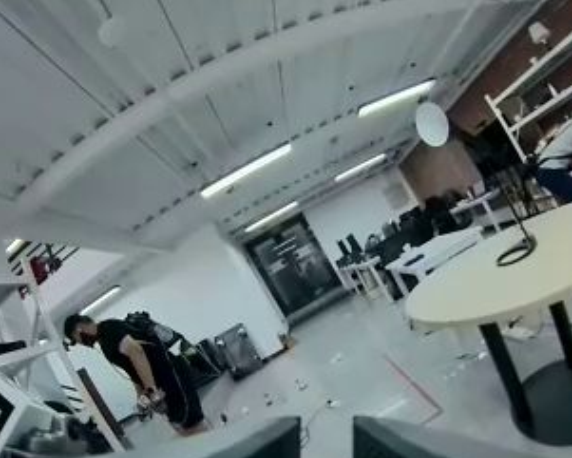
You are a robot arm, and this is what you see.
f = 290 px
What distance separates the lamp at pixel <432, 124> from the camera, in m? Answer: 0.90 m
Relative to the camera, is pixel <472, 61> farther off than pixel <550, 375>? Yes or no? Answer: Yes
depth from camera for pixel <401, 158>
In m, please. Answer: 5.42 m
